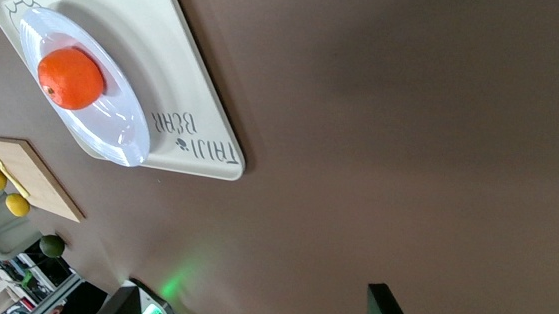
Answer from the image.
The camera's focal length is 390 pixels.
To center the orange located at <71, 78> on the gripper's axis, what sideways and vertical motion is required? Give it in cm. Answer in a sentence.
Aligning the claw with the orange located at <71, 78> in the gripper frame takes 23.9 cm left and 11.0 cm up.

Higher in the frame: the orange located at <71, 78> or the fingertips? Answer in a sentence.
In the frame, the orange located at <71, 78> appears higher than the fingertips.

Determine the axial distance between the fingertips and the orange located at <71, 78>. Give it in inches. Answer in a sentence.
For the fingertips to be even with the orange located at <71, 78>, the arm must advance 12.4 in.

